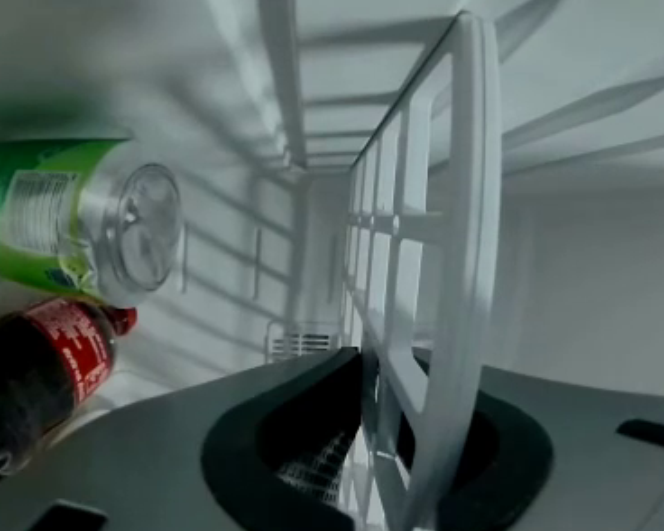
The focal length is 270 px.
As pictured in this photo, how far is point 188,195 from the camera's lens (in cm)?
20.4

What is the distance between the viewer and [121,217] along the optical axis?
0.254ft

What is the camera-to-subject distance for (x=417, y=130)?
73mm

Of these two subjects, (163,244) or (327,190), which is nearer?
(163,244)

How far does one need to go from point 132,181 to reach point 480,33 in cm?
10.9

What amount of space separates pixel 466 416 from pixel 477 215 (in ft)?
0.141

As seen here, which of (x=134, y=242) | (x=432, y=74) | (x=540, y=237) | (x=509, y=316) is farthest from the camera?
(x=509, y=316)

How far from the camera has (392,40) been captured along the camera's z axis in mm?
53

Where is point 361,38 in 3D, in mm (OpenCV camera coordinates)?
(6, -58, 54)

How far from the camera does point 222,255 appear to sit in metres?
0.218

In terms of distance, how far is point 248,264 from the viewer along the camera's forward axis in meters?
0.222

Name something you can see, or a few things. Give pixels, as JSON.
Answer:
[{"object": "dark cola bottle", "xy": [9, 380]}, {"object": "shelf", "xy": [415, 289]}, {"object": "green can", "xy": [64, 219]}]

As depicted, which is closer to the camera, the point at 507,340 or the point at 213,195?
the point at 213,195

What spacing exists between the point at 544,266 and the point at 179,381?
0.342m

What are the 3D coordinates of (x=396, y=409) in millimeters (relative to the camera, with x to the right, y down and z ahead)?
(21, 50, 89)

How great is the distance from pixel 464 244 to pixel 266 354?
222 mm

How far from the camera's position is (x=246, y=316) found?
0.229 meters

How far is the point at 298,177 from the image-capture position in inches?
8.33
